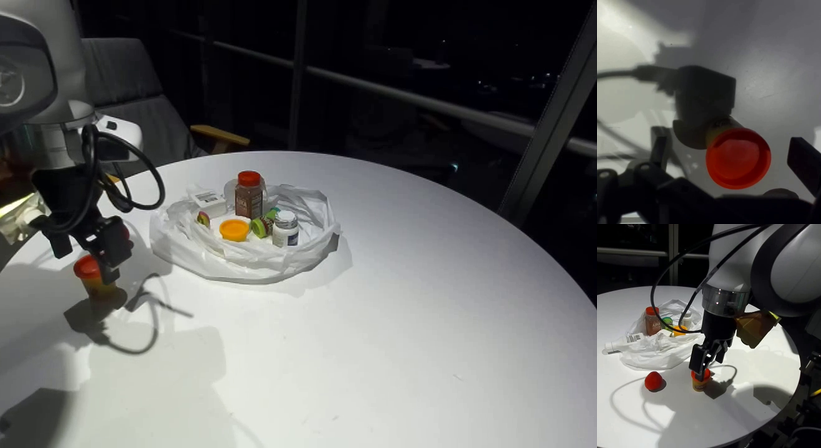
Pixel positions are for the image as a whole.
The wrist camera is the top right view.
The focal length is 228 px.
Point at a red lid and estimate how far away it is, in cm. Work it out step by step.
Location: (739, 158)
Opposite edges: (705, 158), (771, 158)
Apparent size = 771 - 705 = 66 px
Real size ≈ 5.1 cm
Distance = focal length × real size / apparent size = 228 × 5.1 / 66 = 17.6 cm
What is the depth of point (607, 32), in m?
0.19
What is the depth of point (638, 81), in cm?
20.6
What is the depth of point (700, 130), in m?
0.23
